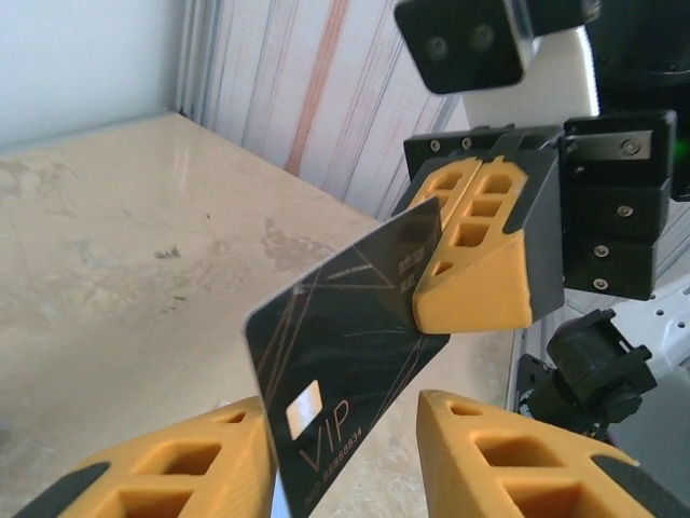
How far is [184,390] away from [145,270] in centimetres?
16.2

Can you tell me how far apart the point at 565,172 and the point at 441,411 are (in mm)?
125

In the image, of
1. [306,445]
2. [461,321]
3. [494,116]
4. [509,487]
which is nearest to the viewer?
[509,487]

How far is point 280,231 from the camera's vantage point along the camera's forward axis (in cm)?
61.5

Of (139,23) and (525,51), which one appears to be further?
(139,23)

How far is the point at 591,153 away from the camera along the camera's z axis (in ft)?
0.512

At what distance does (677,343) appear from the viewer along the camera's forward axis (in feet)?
1.207

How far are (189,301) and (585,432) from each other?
44.2 cm

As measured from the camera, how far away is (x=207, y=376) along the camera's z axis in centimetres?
39.7

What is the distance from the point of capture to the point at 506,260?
0.410 feet

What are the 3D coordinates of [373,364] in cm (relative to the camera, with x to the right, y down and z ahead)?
(0.9, 2.9, 11.3)

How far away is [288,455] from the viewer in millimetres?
87

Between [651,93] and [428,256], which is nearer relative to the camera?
[428,256]

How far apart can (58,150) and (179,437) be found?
66.6 centimetres

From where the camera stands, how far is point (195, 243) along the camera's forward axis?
53.6cm

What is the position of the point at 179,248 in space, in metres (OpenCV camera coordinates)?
(-0.199, -0.009, 0.517)

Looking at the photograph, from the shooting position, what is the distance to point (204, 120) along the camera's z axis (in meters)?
0.870

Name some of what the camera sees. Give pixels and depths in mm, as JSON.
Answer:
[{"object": "black credit card", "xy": [345, 345], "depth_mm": 100}]
